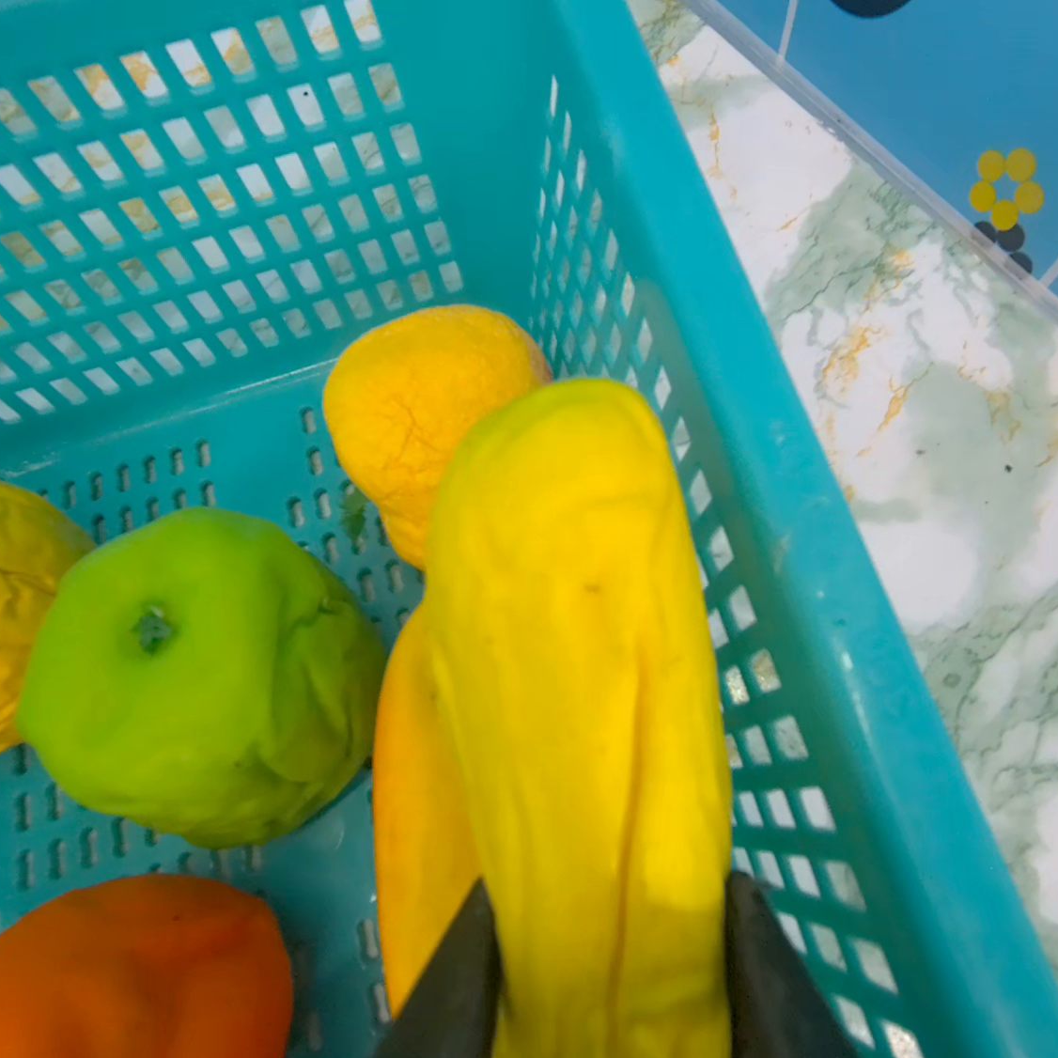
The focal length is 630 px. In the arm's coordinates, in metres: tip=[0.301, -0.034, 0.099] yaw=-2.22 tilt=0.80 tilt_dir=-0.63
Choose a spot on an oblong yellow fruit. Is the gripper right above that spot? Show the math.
Oblong yellow fruit: at (583, 635)
Going straight down, the gripper lands at: (599, 904)
Offset right in the image ≈ -0.001 m
Offset up in the image ≈ 0.032 m
Image right, in the arm's axes = (cos(yaw), sin(yaw)) = (cos(-2.22), sin(-2.22)) = (-0.605, -0.797)
Image up, in the arm's axes = (-sin(yaw), cos(yaw)) = (0.797, -0.605)
Move = offset right × image right + offset up × image up = -0.001 × (-0.605, -0.797) + 0.032 × (0.797, -0.605) = (0.026, -0.019) m
Target = tip + move = (0.301, -0.034) + (0.026, -0.019) = (0.327, -0.053) m
Distance to move = √(0.026² + (-0.019)²) = 0.032 m
Lined up (within 0.02 m)? 0.032 ≥ 0.02, so no
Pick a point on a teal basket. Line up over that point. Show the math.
Teal basket: at (680, 292)
Going straight down, the gripper lands at: (599, 904)
Offset right in the image ≈ 0.015 m
Offset up in the image ≈ 0.088 m
Image right, in the arm's axes = (cos(yaw), sin(yaw)) = (cos(-2.22), sin(-2.22)) = (-0.605, -0.797)
Image up, in the arm's axes = (-sin(yaw), cos(yaw)) = (0.797, -0.605)
Move = offset right × image right + offset up × image up = 0.015 × (-0.605, -0.797) + 0.088 × (0.797, -0.605) = (0.061, -0.065) m
Target = tip + move = (0.301, -0.034) + (0.061, -0.065) = (0.362, -0.099) m
Distance to move = √(0.061² + (-0.065)²) = 0.089 m
Lined up to begin with (within 0.02 m)? 0.089 ≥ 0.02, so no
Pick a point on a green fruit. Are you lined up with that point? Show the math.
Green fruit: at (201, 673)
Going straight down, the gripper lands at: (599, 904)
Offset right in the image ≈ -0.077 m
Offset up in the image ≈ 0.036 m
Image right, in the arm's axes = (cos(yaw), sin(yaw)) = (cos(-2.22), sin(-2.22)) = (-0.605, -0.797)
Image up, in the arm's axes = (-sin(yaw), cos(yaw)) = (0.797, -0.605)
Move = offset right × image right + offset up × image up = -0.077 × (-0.605, -0.797) + 0.036 × (0.797, -0.605) = (0.075, 0.040) m
Target = tip + move = (0.301, -0.034) + (0.075, 0.040) = (0.376, 0.006) m
Distance to move = √(0.075² + 0.040²) = 0.085 m
Lined up (within 0.02 m)? 0.085 ≥ 0.02, so no
